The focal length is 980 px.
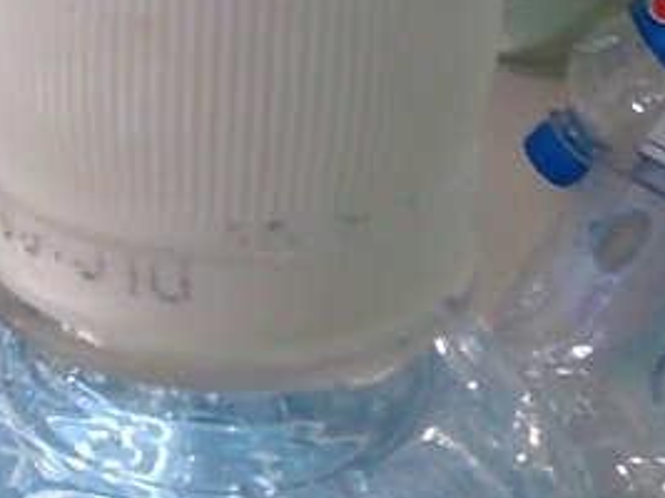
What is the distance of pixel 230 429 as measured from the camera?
0.239 ft

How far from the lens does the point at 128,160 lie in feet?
0.21

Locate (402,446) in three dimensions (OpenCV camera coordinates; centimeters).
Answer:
(0.5, 1.5, 7.7)

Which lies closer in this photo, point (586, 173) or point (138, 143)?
point (138, 143)

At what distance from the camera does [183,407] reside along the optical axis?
0.240 ft

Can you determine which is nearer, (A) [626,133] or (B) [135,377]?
(B) [135,377]

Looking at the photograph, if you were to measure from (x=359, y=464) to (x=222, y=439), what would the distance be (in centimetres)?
1.1

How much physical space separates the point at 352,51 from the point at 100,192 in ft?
0.06

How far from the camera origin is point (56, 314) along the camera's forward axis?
7.0 cm

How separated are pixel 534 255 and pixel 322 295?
0.40 meters

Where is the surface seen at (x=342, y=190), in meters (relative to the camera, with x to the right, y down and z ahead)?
(0.001, -0.004, 0.067)

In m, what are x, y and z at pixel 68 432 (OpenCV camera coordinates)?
(-0.021, 0.014, 0.074)

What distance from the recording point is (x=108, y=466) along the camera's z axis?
0.07 m

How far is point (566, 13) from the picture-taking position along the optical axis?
1.421ft

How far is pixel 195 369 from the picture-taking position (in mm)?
70

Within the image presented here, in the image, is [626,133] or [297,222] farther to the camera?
[626,133]

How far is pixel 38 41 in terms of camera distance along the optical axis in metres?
0.06

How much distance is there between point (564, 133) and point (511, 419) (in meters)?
0.37

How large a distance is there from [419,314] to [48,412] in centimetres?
3.0

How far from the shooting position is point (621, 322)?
0.39 metres
